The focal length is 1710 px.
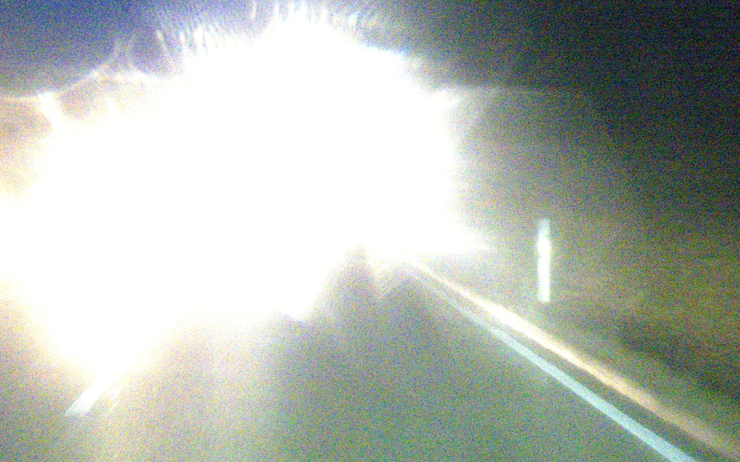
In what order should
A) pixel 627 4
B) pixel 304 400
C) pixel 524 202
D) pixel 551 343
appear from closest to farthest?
1. pixel 304 400
2. pixel 551 343
3. pixel 627 4
4. pixel 524 202

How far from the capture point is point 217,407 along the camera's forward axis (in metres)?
11.4

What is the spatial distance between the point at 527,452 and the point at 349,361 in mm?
4916

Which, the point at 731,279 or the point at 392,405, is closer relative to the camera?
the point at 392,405

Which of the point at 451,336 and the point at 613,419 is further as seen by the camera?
the point at 451,336

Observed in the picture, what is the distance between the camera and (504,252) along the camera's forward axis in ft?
106

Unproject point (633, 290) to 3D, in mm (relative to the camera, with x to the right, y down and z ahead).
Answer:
(3077, 692, 19963)

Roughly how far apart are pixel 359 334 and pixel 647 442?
6.80 m

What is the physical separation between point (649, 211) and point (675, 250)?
12.9 feet

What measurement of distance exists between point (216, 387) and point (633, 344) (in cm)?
483

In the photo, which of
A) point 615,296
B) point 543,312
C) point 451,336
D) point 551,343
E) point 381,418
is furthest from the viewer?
point 615,296

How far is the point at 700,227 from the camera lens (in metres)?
21.5

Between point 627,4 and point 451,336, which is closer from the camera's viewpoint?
point 451,336

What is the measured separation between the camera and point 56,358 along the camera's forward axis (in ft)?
48.2

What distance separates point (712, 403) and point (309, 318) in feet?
26.5

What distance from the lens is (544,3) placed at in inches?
1595

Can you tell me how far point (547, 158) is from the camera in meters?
44.2

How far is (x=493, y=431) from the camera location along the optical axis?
10.6 metres

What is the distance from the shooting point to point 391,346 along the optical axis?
52.4 feet

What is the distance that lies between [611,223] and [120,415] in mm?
16790

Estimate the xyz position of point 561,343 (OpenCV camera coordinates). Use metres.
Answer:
(1.80, 1.05, 16.09)

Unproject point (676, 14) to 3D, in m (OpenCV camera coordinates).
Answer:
(5.62, -3.96, 31.36)

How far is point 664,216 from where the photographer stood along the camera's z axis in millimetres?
23807
